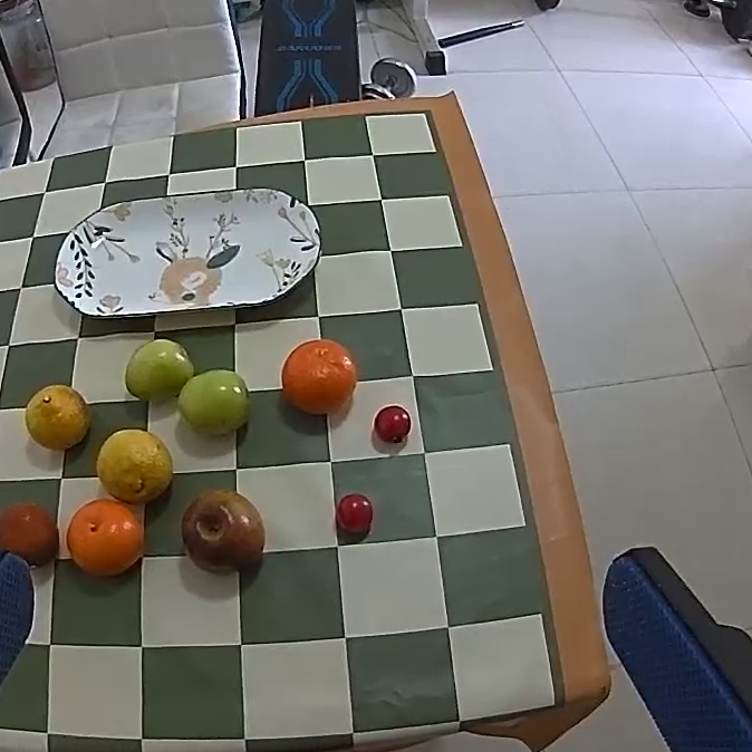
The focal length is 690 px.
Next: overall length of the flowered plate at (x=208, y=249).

27 cm.

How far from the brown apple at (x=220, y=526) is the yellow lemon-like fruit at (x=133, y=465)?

9 cm.

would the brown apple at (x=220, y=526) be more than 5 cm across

Yep.

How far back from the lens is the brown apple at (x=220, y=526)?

49 cm.

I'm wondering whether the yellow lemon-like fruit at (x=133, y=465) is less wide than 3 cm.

Nope.

